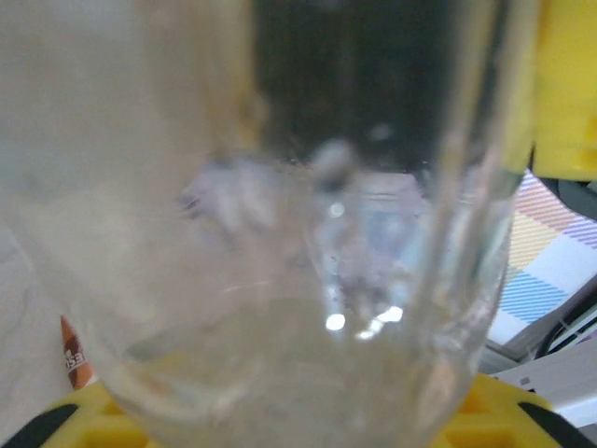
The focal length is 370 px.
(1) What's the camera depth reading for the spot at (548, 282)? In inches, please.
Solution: 24.2 inches.
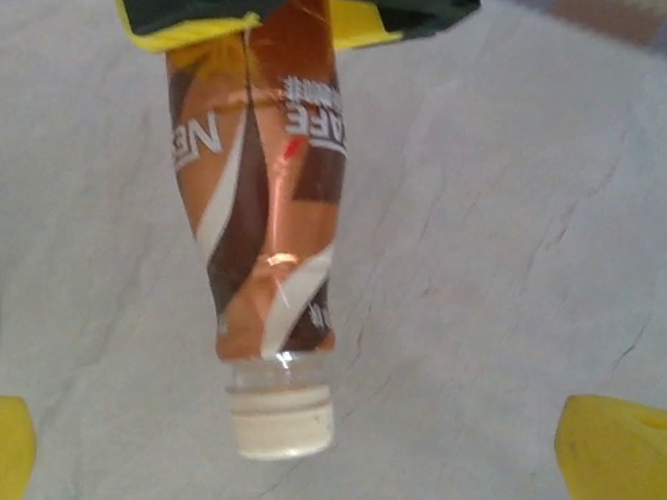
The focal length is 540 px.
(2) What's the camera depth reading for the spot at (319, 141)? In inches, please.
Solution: 6.6 inches.
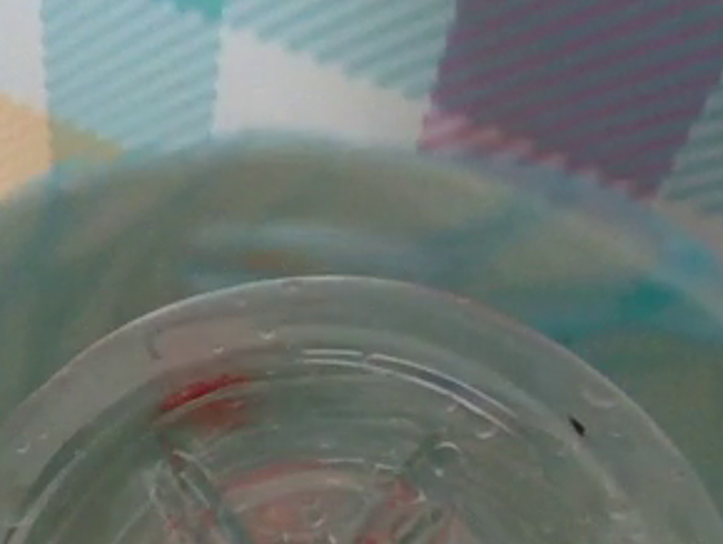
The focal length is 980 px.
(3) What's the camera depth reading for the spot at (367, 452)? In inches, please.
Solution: 3.4 inches.
